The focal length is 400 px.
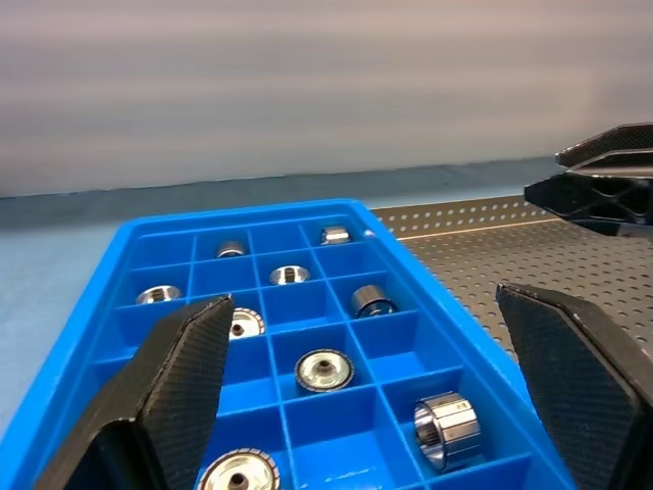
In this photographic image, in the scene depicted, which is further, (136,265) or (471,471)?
(136,265)

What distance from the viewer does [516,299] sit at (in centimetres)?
9.4

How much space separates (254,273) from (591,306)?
10.68 inches

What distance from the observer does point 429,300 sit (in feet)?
0.841

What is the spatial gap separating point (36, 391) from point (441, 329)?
0.682 ft

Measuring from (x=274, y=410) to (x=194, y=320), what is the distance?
5.10 inches

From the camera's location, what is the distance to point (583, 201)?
6.37 inches

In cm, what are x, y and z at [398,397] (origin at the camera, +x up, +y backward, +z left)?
(-8.0, -21.6, -3.8)

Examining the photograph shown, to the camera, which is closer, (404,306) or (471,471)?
(471,471)

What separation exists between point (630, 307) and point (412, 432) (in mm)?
275

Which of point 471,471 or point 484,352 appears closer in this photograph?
point 471,471

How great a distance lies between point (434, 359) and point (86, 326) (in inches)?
7.96

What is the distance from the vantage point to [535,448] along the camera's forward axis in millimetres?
169

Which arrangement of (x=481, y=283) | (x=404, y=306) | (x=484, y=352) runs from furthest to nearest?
(x=481, y=283), (x=404, y=306), (x=484, y=352)

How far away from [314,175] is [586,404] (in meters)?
0.593

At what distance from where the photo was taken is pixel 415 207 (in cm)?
46.4

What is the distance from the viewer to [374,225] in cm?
35.5

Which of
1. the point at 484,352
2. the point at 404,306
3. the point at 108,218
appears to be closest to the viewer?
the point at 484,352

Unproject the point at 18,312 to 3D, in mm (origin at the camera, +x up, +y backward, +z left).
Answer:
(-51, -317, 243)

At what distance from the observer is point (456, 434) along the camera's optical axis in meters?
0.194

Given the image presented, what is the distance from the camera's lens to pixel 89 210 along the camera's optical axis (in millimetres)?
511

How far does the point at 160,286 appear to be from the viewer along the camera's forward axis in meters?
0.299

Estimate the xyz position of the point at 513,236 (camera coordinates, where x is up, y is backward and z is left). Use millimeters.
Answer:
(14, -489, -227)
